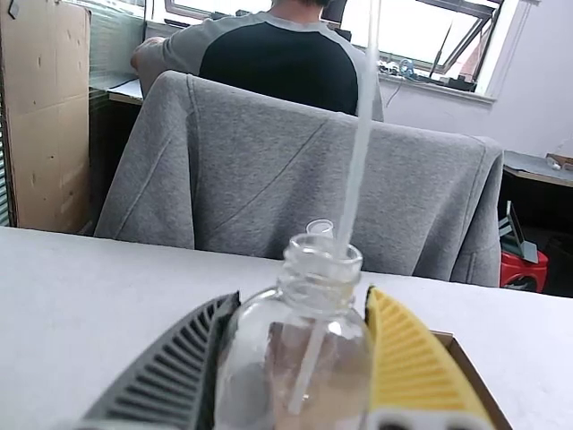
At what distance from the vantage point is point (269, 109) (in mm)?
450

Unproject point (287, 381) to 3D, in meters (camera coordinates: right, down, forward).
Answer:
(0.000, 0.040, 0.097)

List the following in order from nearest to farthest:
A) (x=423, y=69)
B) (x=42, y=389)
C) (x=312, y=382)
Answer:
(x=312, y=382) → (x=42, y=389) → (x=423, y=69)

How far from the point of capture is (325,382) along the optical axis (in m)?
0.097

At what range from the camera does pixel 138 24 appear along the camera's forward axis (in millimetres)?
1586

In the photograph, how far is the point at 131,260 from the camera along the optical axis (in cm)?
43.4

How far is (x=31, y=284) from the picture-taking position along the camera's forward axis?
14.81 inches

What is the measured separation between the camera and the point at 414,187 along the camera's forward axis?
19.48 inches

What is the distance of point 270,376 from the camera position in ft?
0.322

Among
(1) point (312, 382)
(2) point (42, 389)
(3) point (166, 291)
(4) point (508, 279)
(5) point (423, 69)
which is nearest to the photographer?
(1) point (312, 382)

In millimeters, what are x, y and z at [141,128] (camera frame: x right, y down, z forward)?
(-164, -98, 455)

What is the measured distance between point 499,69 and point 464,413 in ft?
7.672

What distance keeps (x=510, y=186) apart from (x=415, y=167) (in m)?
1.438

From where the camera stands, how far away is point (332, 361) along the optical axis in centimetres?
9.8

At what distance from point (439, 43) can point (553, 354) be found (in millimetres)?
1907

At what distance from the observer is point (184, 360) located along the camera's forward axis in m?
0.090

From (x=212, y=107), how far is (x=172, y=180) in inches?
3.78

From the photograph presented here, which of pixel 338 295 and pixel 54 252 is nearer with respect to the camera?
pixel 338 295

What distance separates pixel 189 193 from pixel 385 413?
431 mm

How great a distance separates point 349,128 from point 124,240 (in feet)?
0.992

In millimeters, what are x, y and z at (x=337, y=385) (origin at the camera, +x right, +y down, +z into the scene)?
(12, 41, 97)

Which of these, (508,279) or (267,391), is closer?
(267,391)

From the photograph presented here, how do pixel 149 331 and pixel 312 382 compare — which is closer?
pixel 312 382
